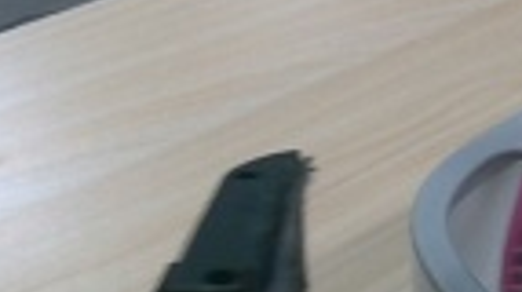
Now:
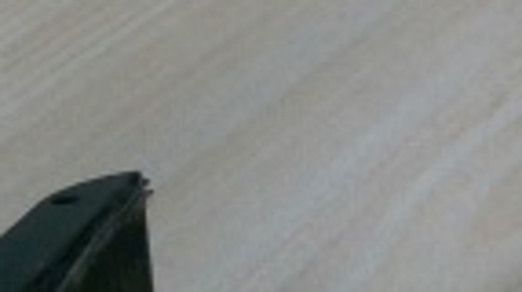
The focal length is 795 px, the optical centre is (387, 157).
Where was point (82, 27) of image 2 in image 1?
out of view
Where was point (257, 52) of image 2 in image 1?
out of view
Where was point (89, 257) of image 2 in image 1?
on the gripper
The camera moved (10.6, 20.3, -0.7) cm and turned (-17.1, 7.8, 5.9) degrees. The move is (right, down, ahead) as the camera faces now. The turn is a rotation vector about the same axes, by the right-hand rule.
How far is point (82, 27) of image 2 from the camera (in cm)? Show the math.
In image 1: out of view, so can't triangulate
Depth by eye: about 14.9 cm
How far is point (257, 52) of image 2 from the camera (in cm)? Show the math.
In image 1: out of view, so can't triangulate
Depth by eye: about 14.8 cm
